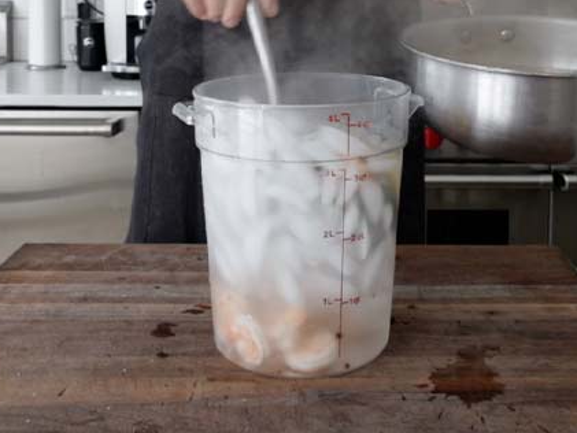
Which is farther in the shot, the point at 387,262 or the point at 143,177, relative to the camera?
the point at 143,177

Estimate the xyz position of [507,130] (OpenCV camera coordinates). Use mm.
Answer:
(174, -68, 757)

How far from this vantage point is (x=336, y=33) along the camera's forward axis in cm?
113

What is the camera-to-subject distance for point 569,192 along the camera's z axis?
6.03ft

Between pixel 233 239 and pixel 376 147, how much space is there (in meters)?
0.12

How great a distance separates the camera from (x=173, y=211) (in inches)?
45.9

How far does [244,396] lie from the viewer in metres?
0.63

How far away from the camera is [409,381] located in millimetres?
654

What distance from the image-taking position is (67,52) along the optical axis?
2.34 metres

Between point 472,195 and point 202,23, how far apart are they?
0.88 m

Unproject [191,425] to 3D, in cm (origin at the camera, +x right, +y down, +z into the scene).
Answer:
(-6, 13, 59)

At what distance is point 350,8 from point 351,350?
56 centimetres

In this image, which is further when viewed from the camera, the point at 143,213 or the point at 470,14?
the point at 143,213

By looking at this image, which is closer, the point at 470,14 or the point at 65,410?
the point at 65,410

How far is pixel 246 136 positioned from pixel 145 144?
1.79 feet

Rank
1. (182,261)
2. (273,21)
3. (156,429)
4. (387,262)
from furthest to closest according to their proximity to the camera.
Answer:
(273,21) > (182,261) > (387,262) > (156,429)

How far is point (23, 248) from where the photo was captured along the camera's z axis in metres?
0.96

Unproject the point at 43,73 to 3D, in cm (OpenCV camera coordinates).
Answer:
(-54, -31, 214)

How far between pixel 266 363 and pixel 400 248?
1.12 feet

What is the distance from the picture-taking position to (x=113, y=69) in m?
2.05

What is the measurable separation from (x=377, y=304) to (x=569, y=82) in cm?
22

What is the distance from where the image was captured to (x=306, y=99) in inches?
30.5

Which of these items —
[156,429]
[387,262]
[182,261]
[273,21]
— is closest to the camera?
[156,429]
